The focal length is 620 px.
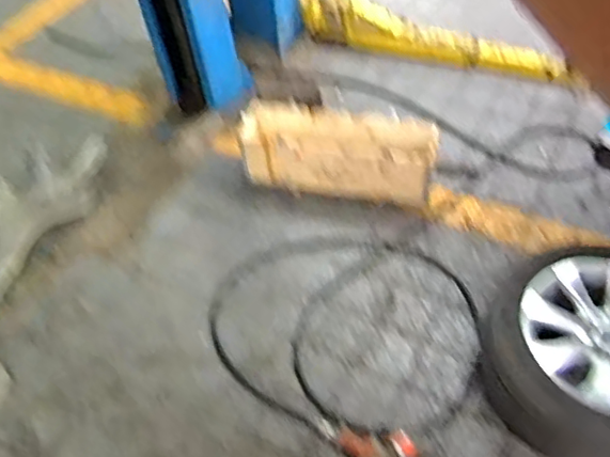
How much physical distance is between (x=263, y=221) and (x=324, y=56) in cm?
90.8

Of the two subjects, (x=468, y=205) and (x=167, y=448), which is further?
(x=468, y=205)

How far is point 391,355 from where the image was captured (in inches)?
70.22

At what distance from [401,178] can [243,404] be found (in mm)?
872

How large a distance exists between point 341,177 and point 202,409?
0.87 metres

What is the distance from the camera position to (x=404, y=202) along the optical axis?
2.05 meters

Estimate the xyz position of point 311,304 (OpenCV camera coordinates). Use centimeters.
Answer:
(2.1, 23.7, 191.7)

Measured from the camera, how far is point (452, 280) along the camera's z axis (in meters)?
1.91

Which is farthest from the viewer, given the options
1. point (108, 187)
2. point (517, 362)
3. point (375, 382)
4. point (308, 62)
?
point (308, 62)

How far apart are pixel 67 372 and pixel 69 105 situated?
133.5 centimetres

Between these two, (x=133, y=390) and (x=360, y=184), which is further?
(x=360, y=184)

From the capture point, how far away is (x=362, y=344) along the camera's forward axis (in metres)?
1.81

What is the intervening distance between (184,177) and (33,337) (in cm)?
74.9

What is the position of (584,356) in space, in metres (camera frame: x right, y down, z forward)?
(0.702, 0.320, 1.520)

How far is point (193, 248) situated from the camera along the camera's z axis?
2.10m

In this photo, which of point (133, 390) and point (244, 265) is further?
point (244, 265)

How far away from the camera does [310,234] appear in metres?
2.09

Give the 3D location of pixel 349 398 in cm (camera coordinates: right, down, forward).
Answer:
(12.5, 47.0, 170.6)

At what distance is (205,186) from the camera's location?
229.5cm

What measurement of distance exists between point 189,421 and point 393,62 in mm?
1735

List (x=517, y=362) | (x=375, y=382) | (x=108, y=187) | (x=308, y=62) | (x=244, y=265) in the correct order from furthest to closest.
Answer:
1. (x=308, y=62)
2. (x=108, y=187)
3. (x=244, y=265)
4. (x=375, y=382)
5. (x=517, y=362)

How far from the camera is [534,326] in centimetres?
157.3

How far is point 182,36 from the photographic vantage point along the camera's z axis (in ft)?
7.72
